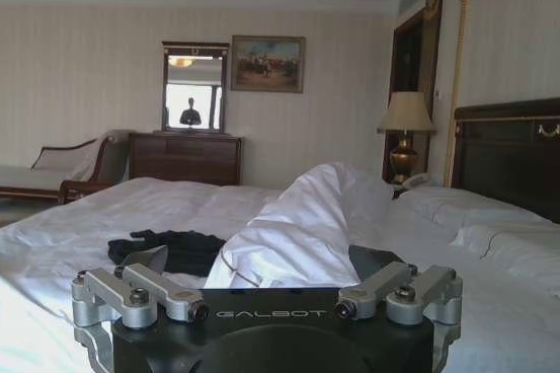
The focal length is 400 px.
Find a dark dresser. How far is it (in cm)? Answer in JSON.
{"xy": [201, 157], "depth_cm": 404.9}
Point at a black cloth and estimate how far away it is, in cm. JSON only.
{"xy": [193, 250], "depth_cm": 121.9}
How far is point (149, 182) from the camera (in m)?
2.42
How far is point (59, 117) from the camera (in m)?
4.60
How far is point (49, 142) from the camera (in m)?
4.63
